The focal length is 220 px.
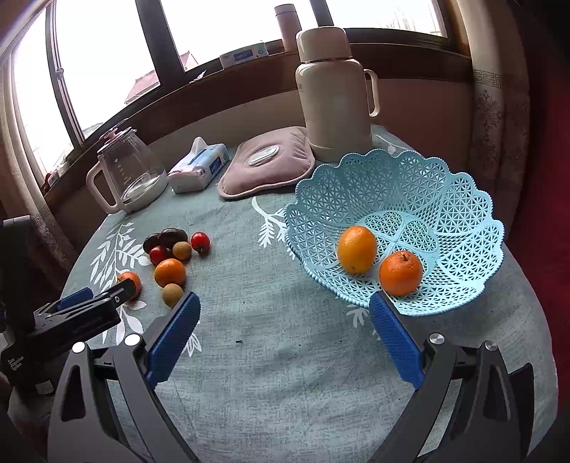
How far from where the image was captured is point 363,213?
9.97 inches

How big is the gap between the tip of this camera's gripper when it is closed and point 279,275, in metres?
0.094

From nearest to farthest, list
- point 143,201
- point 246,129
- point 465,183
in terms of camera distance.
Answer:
point 465,183 → point 143,201 → point 246,129

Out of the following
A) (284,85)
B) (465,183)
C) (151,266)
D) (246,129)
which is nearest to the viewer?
(465,183)

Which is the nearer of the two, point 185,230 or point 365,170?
point 365,170

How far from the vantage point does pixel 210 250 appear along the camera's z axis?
277 mm

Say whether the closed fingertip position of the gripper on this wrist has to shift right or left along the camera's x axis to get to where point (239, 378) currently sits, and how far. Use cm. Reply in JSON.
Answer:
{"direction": "left", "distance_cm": 3.7}

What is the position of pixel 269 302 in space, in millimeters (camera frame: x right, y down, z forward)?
(-13, 65, 200)

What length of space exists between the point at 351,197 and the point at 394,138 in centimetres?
27.7

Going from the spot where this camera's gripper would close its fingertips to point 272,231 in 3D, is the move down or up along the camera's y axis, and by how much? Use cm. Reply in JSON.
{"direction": "up", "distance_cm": 4.0}

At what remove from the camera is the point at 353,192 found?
259 mm

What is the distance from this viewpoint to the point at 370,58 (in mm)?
429

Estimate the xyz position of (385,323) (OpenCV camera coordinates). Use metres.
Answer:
(0.049, 0.043, 0.090)

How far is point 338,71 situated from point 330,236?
0.843 ft

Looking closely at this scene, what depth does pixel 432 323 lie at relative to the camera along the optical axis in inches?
5.50

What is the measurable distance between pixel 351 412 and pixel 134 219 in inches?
20.33

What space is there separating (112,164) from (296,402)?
0.564 metres

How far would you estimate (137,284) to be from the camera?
0.806ft

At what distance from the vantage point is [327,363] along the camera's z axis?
0.147m

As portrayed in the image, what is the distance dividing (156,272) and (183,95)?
507mm

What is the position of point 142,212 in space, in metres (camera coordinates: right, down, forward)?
(-0.328, -0.051, 0.434)

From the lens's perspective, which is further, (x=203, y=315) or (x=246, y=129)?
(x=246, y=129)

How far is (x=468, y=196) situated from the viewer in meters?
0.173

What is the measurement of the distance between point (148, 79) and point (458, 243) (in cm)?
94.5

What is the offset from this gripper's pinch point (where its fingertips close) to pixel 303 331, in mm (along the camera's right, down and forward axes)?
(16, 46, 43)

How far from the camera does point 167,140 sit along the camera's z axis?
553 mm

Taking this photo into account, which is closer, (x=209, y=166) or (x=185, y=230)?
(x=185, y=230)
